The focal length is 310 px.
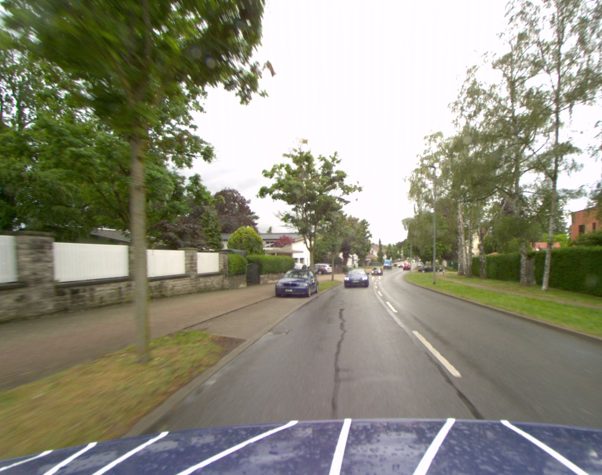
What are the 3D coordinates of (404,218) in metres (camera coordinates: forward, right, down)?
(39.96, 14.20, -2.52)

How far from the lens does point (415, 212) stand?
3968cm

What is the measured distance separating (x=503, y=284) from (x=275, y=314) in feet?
70.3

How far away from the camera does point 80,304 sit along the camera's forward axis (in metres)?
9.33

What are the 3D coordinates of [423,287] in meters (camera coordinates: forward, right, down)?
(20.49, 8.82, 3.53)

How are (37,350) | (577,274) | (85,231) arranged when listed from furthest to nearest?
(85,231) > (577,274) > (37,350)

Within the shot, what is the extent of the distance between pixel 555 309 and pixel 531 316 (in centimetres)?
256

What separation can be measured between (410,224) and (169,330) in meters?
35.3

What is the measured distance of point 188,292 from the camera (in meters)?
14.6

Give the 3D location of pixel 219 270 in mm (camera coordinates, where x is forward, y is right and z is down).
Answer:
(18209, -4431, 1950)

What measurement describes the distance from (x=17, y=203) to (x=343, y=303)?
27.8m

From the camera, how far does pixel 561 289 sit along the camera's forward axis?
1698 centimetres

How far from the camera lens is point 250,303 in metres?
13.1

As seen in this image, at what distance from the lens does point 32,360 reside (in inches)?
218

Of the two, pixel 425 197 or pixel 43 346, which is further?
pixel 425 197

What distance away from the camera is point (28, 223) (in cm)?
2437

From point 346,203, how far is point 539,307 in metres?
13.9

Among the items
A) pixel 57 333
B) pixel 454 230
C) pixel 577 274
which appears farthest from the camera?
pixel 454 230

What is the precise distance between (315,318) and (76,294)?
6582 millimetres

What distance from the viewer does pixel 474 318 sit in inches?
329

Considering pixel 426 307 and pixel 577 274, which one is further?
pixel 577 274

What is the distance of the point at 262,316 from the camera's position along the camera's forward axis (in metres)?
10.3
